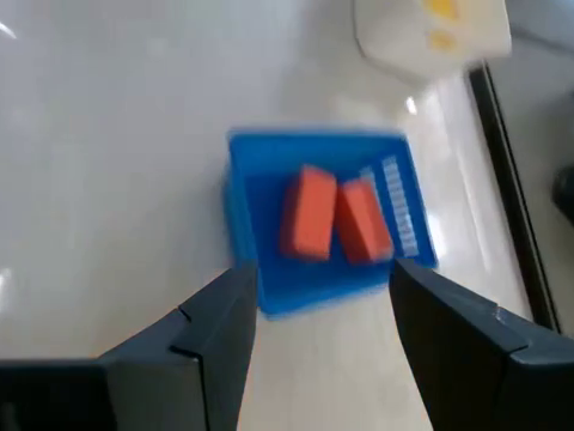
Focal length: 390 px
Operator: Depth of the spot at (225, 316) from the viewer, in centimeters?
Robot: 7.3 cm
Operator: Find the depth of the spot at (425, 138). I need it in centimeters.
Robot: 40.5 cm
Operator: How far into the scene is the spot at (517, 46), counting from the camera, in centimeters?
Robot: 236.2 cm
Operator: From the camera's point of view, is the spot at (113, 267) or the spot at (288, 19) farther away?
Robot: the spot at (288, 19)
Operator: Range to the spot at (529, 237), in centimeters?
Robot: 43.9 cm
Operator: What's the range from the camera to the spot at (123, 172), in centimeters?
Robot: 25.6 cm
